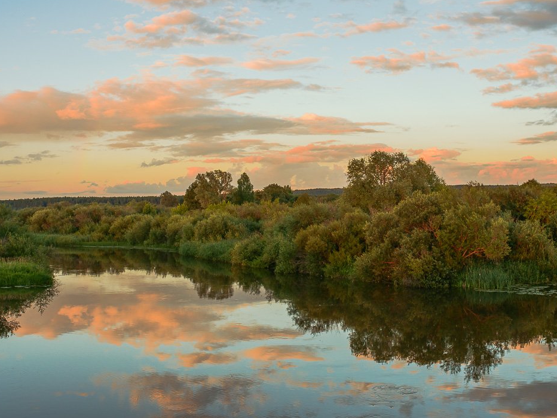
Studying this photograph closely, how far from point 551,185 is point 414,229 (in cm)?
4721

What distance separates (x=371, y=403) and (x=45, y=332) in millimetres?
11288

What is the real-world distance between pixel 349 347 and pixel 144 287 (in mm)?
15217

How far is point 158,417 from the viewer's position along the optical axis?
402 inches

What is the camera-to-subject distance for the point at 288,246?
32.3 meters

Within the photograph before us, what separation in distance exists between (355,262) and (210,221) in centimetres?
2252

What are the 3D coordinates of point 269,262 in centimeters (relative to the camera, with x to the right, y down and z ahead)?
(-51, 315, 3463)

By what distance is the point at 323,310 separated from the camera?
68.9 feet

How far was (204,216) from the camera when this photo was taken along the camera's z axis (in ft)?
185

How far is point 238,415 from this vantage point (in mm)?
10201

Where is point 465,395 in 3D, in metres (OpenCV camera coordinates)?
(3.59, 3.58, 11.18)

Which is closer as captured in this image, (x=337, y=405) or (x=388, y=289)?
(x=337, y=405)

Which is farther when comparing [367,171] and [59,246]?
[59,246]

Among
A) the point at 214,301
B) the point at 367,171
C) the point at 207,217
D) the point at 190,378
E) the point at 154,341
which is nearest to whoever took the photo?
the point at 190,378

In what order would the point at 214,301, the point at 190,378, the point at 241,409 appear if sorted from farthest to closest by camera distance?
the point at 214,301
the point at 190,378
the point at 241,409

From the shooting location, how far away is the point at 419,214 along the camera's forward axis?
25.7 m

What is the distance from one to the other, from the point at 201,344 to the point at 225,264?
23390mm

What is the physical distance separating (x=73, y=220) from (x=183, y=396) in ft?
214

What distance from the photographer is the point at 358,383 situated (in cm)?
1215

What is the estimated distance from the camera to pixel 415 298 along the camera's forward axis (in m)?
22.5

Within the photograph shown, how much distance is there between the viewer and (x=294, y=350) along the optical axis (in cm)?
1519

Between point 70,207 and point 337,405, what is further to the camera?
point 70,207

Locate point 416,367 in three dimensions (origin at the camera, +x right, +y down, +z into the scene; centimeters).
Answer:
(315, 362, 1335)
